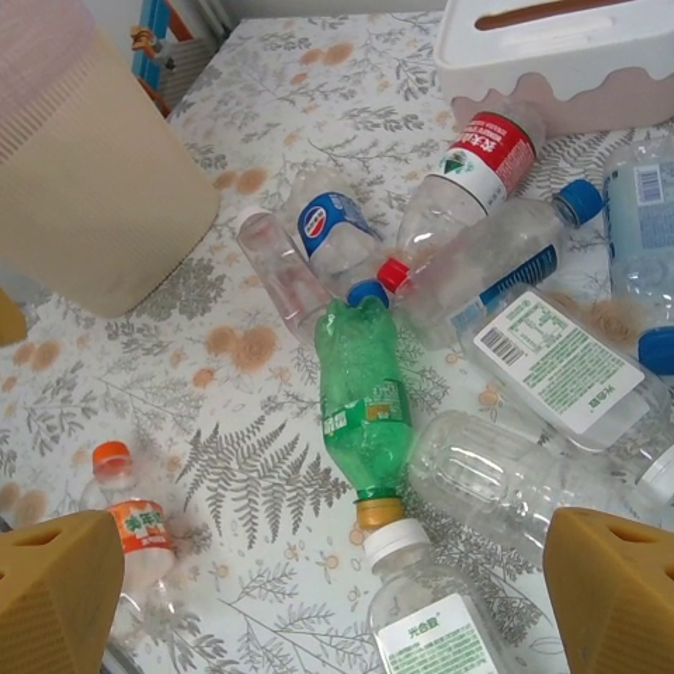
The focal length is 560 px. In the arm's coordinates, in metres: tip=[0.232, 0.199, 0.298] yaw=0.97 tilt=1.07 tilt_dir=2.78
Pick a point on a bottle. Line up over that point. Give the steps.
Bottle: at (657, 218)
Where the gripper would land: (533, 638)
Error right in the picture ≈ 0.126 m
Error up in the picture ≈ 0.225 m
Picture right, in the arm's axes = (cos(yaw), sin(yaw)) = (cos(0.97), sin(0.97)) = (0.565, 0.825)
Picture up, in the arm's axes = (-sin(yaw), cos(yaw)) = (-0.825, 0.565)
Move = error right · picture right + error up · picture up = 0.126 · (0.565, 0.825) + 0.225 · (-0.825, 0.565) = (-0.114, 0.231) m
Target = tip + move = (0.232, 0.199) + (-0.114, 0.231) = (0.118, 0.430) m
Length of the move = √((-0.114)² + 0.231²) = 0.258 m
Lined up before the move (within 0.02 m)? 0.258 ≥ 0.02, so no
